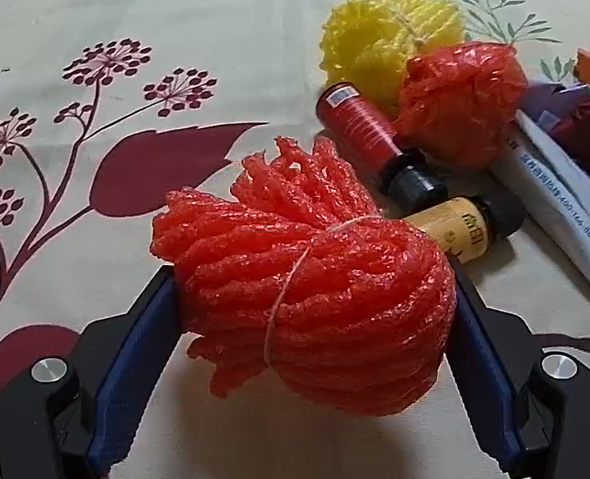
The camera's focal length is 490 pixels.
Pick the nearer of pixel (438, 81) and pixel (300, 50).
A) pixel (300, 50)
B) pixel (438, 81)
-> B) pixel (438, 81)
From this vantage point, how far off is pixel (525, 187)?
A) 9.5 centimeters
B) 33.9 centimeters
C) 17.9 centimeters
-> C) 17.9 centimeters
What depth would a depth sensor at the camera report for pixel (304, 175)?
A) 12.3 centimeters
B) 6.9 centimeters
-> A) 12.3 centimeters
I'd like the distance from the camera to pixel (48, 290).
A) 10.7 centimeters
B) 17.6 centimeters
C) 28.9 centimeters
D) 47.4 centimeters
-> B) 17.6 centimeters
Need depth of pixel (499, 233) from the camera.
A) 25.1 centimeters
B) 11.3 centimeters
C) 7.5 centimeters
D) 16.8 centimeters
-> D) 16.8 centimeters
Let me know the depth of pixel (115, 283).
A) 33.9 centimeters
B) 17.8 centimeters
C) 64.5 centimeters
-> B) 17.8 centimeters
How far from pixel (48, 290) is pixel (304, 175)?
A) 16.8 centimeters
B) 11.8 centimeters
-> B) 11.8 centimeters
